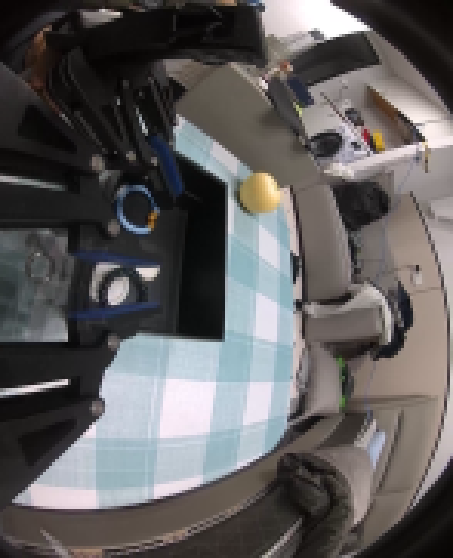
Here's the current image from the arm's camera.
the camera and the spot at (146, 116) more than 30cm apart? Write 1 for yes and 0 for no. 0
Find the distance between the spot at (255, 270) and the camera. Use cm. 36.4cm
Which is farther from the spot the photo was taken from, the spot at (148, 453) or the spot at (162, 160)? The spot at (148, 453)
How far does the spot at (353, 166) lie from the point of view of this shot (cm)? 138.2cm
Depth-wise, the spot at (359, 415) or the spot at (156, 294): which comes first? The spot at (156, 294)
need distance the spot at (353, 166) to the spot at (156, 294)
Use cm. 205.7cm
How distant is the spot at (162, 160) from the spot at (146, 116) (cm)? 4.5cm
